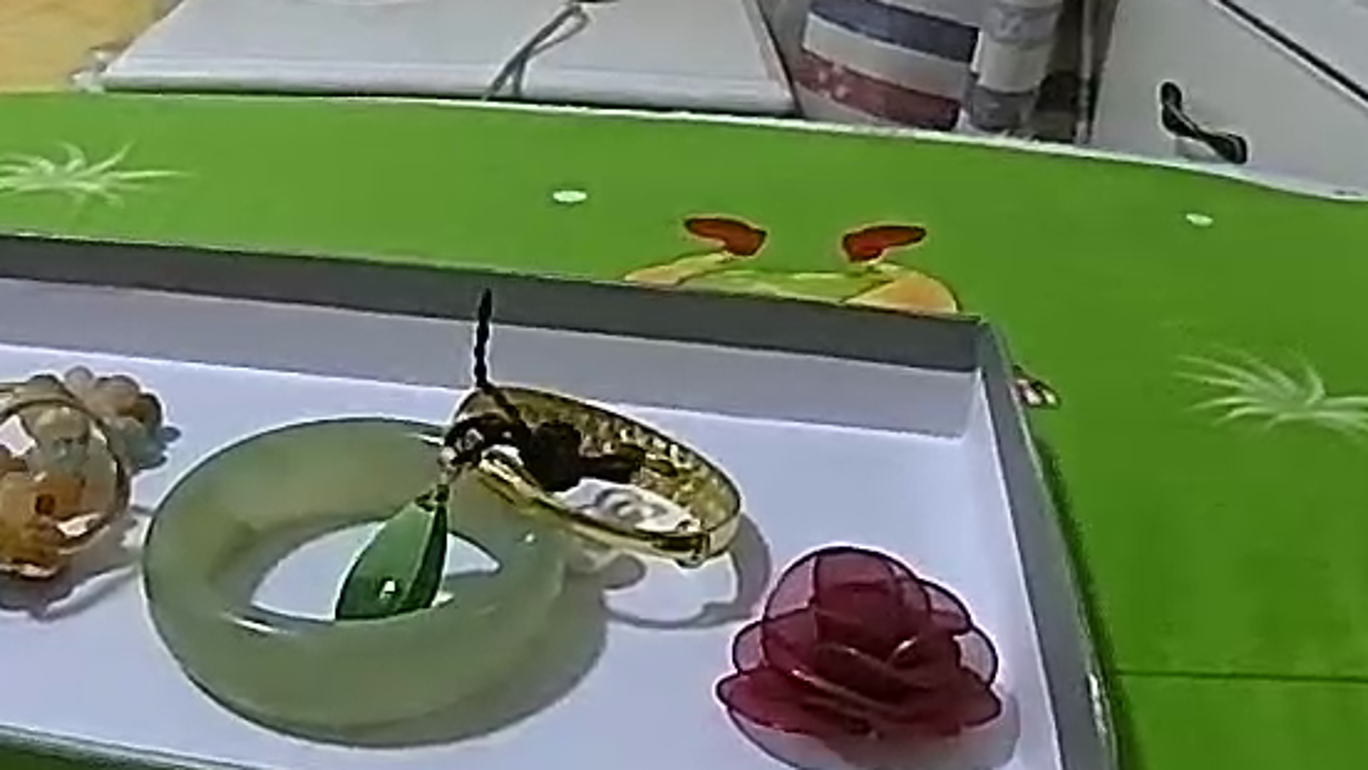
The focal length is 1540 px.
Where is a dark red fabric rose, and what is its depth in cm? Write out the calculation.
Position in the image: (860, 676)
Opposite edges: (748, 626), (991, 678)
Size in pixels = √((991 − 748)² + (678 − 626)²) = 249 px
Real size ≈ 4.3 cm
Distance from the camera = focal length × real size ÷ size in pixels = 1540 × 4.3 ÷ 249 = 26.6 cm
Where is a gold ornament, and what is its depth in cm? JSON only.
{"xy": [40, 478], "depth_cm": 28.8}
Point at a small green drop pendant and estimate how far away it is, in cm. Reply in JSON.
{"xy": [393, 570], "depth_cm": 28.0}
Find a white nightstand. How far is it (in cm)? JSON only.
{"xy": [450, 43], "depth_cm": 119.5}
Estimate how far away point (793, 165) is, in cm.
52.0
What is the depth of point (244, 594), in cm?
28.7
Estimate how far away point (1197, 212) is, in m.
0.521
